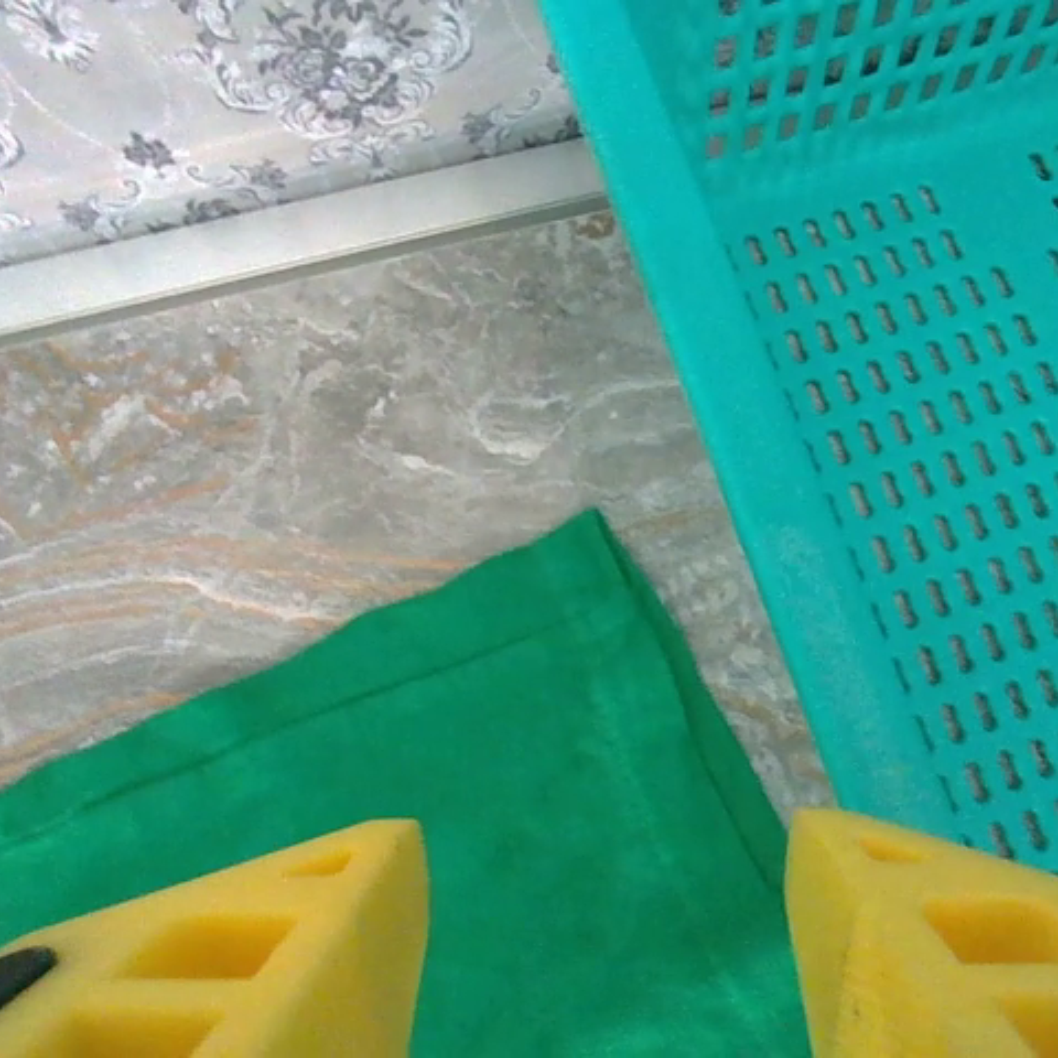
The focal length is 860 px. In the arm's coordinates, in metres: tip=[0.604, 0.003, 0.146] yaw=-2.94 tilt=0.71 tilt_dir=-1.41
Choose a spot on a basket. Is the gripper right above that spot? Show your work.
Basket: pixel (970, 247)
Going straight down, the gripper lands at: (590, 805)
Gap right in the picture: about 0.111 m
Gap up in the picture: about 0.149 m
Picture right, in the arm's axes = (cos(yaw), sin(yaw)) = (cos(-2.94), sin(-2.94)) = (-0.980, -0.200)
Picture up, in the arm's axes = (-sin(yaw), cos(yaw)) = (0.200, -0.980)
Move = gap right * picture right + gap up * picture up = 0.111 * (-0.980, -0.200) + 0.149 * (0.200, -0.980) = (-0.079, -0.168) m
Target = tip + move = (0.604, 0.003) + (-0.079, -0.168) = (0.525, -0.165) m
Distance to move = sqrt((-0.079)^2 + (-0.168)^2) = 0.186 m
Lined up (within 0.02 m)? 0.186 >= 0.02, so no
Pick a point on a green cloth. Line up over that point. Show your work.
Green cloth: pixel (523, 706)
Going straight down, the gripper lands at: (590, 805)
Gap right in the picture: about -0.016 m
Gap up in the picture: about 0.024 m
Picture right, in the arm's axes = (cos(yaw), sin(yaw)) = (cos(-2.94), sin(-2.94)) = (-0.980, -0.200)
Picture up, in the arm's axes = (-sin(yaw), cos(yaw)) = (0.200, -0.980)
Move = gap right * picture right + gap up * picture up = -0.016 * (-0.980, -0.200) + 0.024 * (0.200, -0.980) = (0.020, -0.020) m
Target = tip + move = (0.604, 0.003) + (0.020, -0.020) = (0.624, -0.017) m
Distance to move = sqrt(0.020^2 + (-0.020)^2) = 0.028 m
Lined up already (within 0.02 m)? 0.028 >= 0.02, so no
